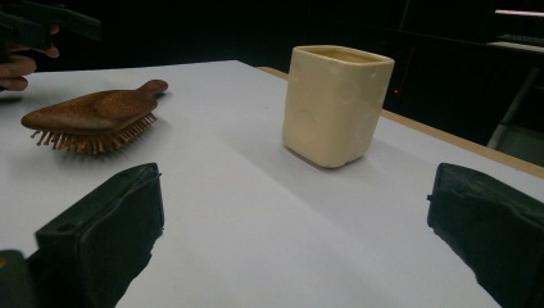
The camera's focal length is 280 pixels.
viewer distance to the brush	0.25 meters
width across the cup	0.10 meters
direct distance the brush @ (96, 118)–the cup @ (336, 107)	0.21 meters
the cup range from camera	0.25 meters
